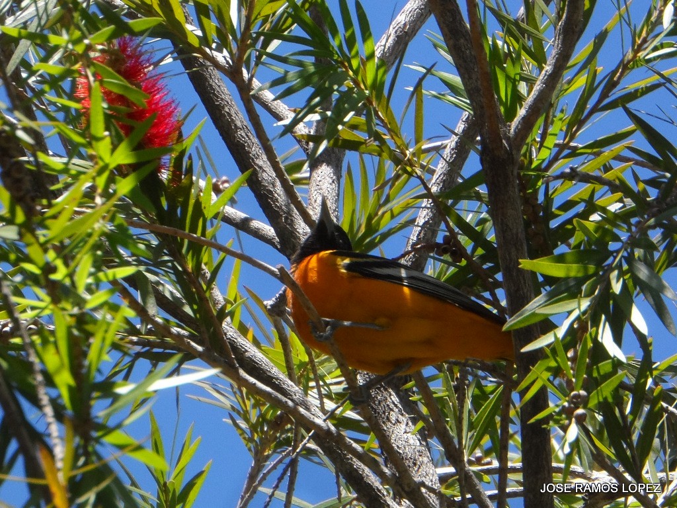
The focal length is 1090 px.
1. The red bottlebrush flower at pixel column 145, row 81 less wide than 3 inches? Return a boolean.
true
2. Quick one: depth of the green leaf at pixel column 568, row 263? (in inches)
~20 inches
